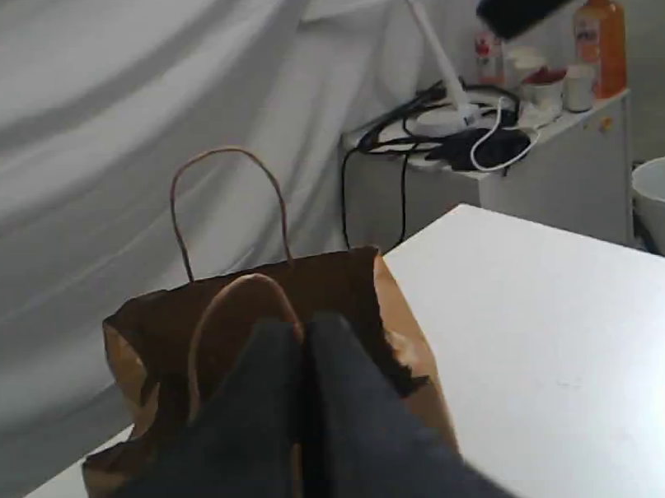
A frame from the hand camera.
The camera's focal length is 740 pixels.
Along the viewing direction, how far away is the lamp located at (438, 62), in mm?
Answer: It's 1666 millimetres away.
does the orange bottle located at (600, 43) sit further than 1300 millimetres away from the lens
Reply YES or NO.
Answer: YES
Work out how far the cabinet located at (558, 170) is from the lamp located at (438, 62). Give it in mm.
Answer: About 387 millimetres apart.
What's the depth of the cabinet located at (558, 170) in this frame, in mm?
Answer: About 1775 millimetres from the camera.
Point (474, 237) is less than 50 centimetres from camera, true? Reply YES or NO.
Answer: NO
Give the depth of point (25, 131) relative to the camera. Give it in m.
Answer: Point (25, 131) sits about 1.113 metres away.
